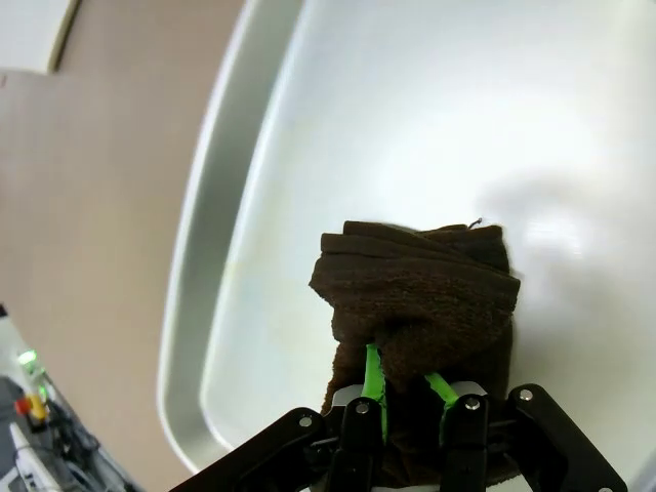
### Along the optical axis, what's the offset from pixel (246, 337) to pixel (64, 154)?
By about 0.080 m.

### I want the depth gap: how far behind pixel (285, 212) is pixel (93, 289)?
About 0.090 m.

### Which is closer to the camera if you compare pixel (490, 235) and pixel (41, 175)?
Should be pixel (490, 235).

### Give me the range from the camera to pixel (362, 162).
That's 0.156 m.

